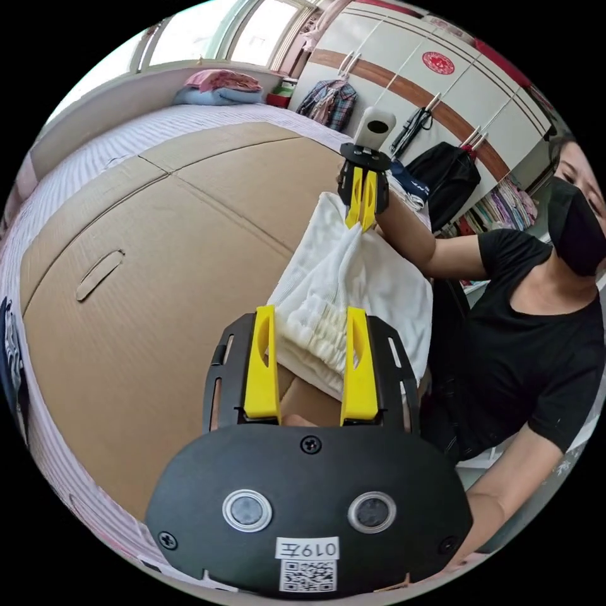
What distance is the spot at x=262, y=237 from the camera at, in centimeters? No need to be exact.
38 centimeters
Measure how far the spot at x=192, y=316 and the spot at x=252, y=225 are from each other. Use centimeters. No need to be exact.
25 centimeters
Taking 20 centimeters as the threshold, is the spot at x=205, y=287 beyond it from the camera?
Yes
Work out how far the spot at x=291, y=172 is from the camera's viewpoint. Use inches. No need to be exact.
21 inches
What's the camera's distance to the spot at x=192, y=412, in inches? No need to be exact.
8 inches
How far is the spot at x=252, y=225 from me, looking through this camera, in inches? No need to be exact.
15 inches
